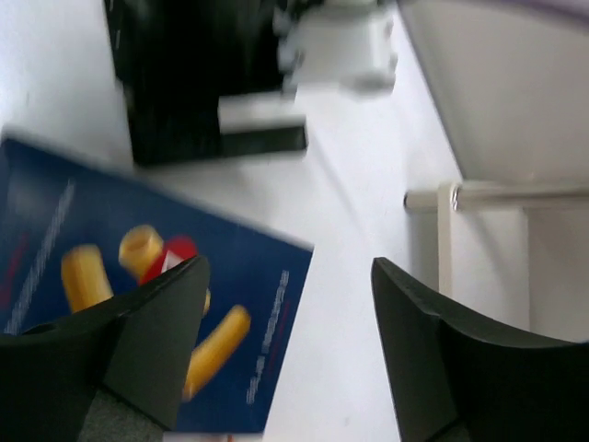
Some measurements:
**Compare the depth of pixel (448, 261) and pixel (111, 228); which is closer to the camera?**
pixel (111, 228)

**I'm wondering how far pixel (111, 228) is from pixel (188, 163). Measure in millimetres.**
54

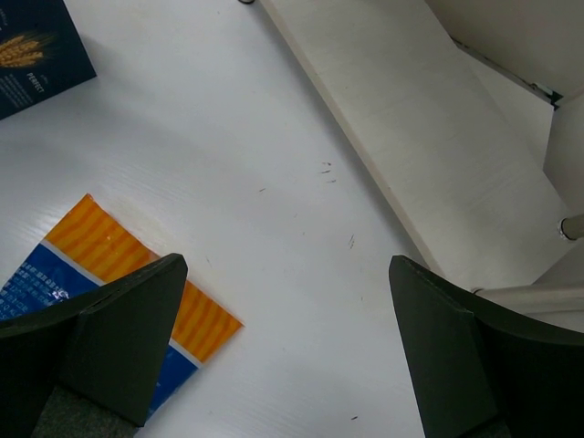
**Compare the depth of pixel (471, 401) and pixel (353, 358); which is closer to the camera?**
pixel (471, 401)

**I'm wondering how far pixel (296, 363) is from pixel (280, 320). Measure in millimetres.**
45

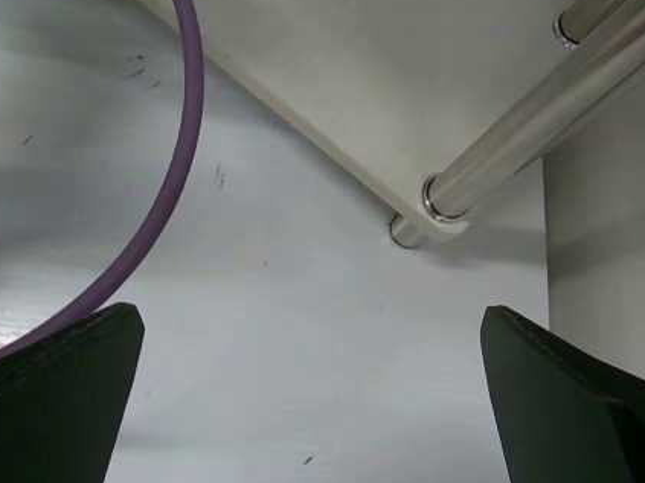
**Compare the depth of pixel (168, 358) and pixel (96, 331); which is closer to the camera?**
pixel (96, 331)

**I'm wondering how far pixel (96, 331) is from pixel (311, 294). Measure in millimetres.**
257

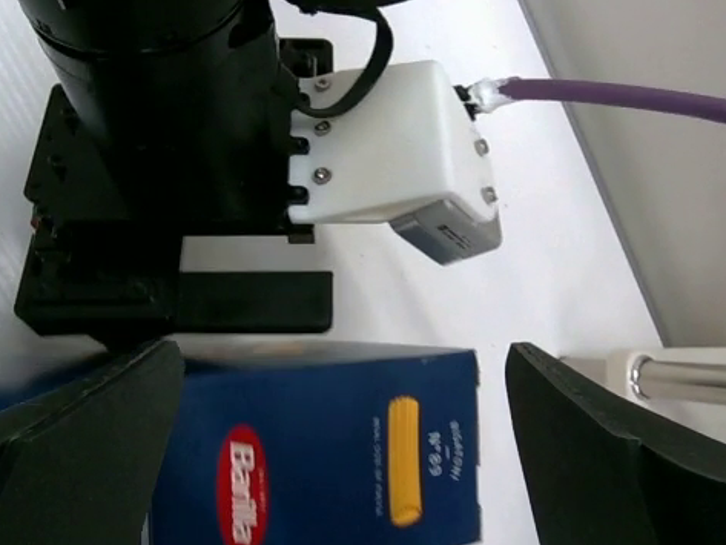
**Compare the depth of pixel (72, 57) and pixel (227, 418); which is closer to the camera?**
pixel (72, 57)

**I'm wondering how far pixel (567, 413) is from pixel (169, 356). Measure in millimetres.**
89

